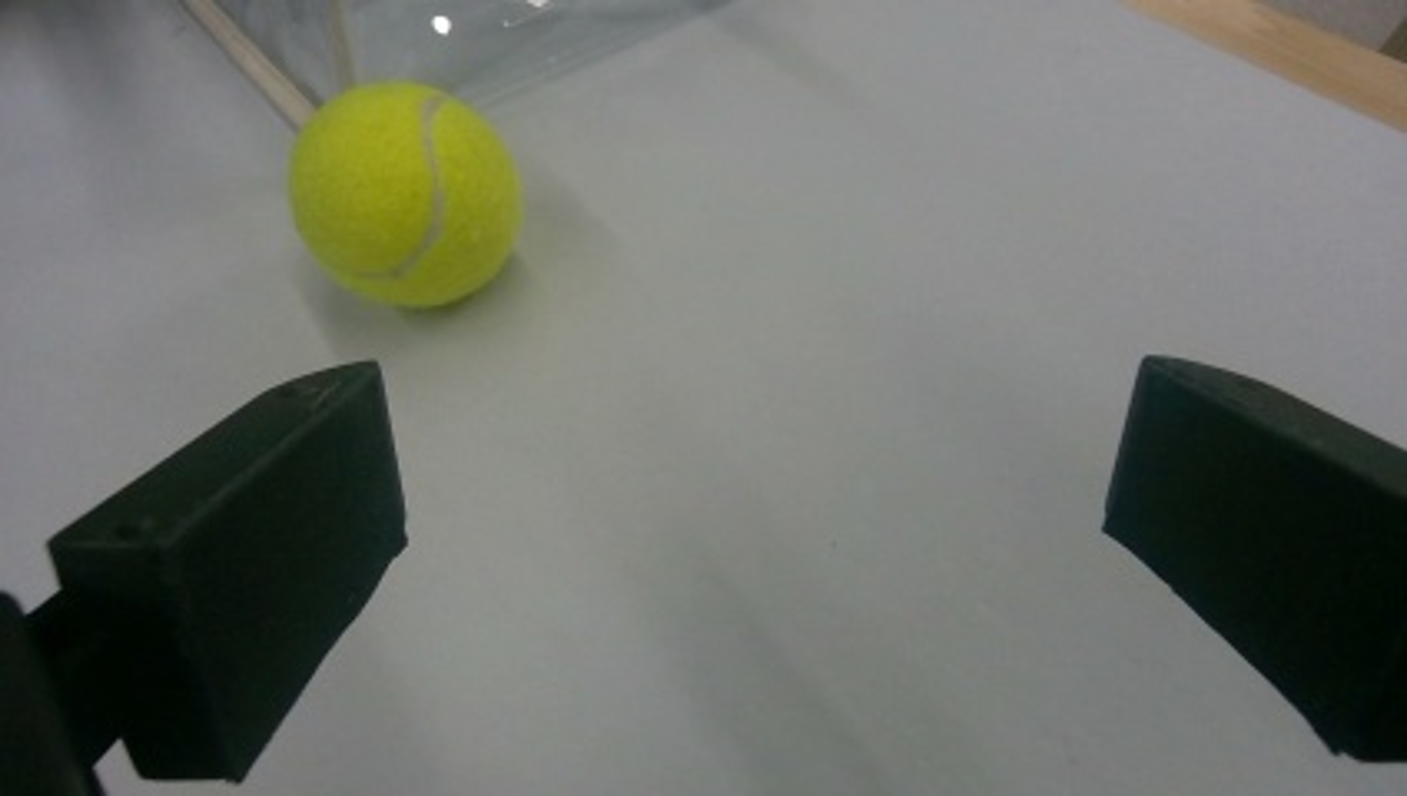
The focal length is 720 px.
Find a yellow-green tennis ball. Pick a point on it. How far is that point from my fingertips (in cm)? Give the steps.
Where the fingertips would meet: pixel (759, 439), depth ≈ 11.2 cm
Yellow-green tennis ball: pixel (403, 174), depth ≈ 19.3 cm
Ahead = object depth - fingertip depth = 19.3 - 11.2 = 8.1 cm
Right of the fingertips ≈ -8.9 cm
Down from the fingertips ≈ -6.6 cm
Straight-line distance = √(ahead² + right² + down²) = √(8.1² + (-8.9)² + (-6.6)²) = 13.7 cm
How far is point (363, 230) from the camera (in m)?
0.194
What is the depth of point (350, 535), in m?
0.078
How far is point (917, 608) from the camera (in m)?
0.182
